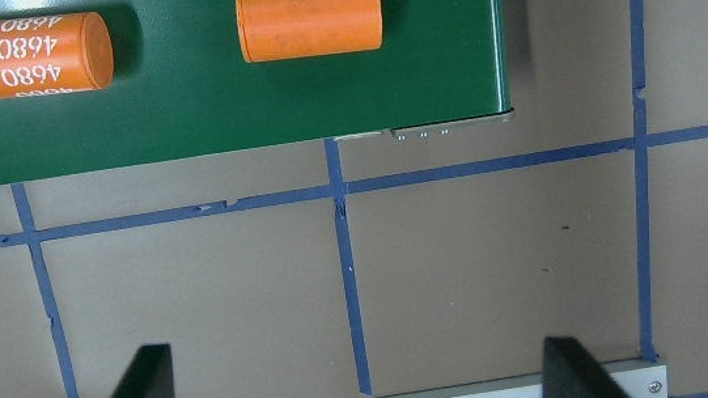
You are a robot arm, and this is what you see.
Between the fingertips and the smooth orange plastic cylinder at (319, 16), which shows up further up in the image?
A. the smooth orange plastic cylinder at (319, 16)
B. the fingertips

A. the smooth orange plastic cylinder at (319, 16)

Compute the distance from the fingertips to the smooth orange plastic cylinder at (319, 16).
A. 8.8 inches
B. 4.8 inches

A. 8.8 inches

